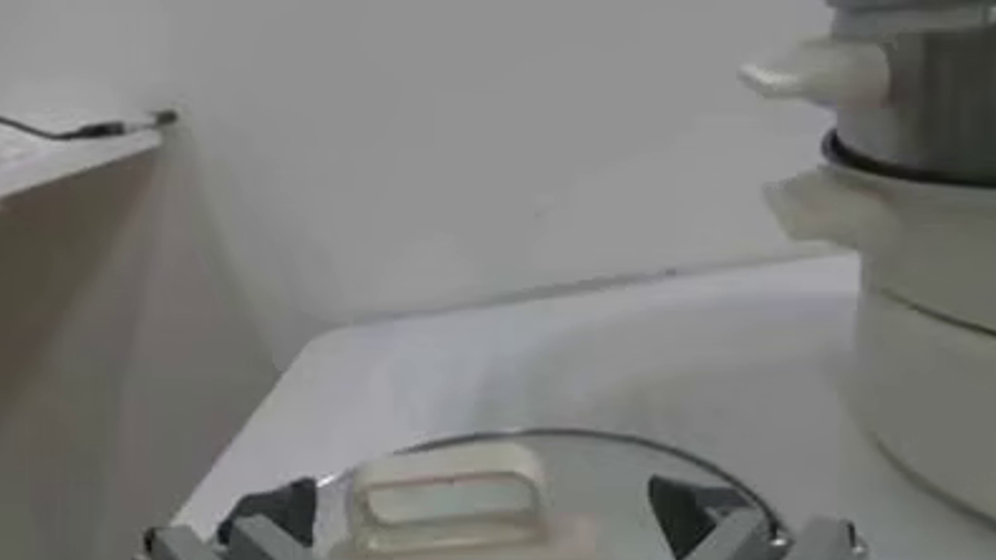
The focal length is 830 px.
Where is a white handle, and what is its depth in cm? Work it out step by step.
Location: (828, 71)
Opposite edges: (740, 74), (888, 74)
Size in pixels = 888 - 740 = 148 px
Actual size ~ 6.1 cm
Depth = focal length * actual size / size in pixels = 830 * 6.1 / 148 = 34.2 cm
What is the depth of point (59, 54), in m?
0.73
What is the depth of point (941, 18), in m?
0.28
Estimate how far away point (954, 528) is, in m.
0.34
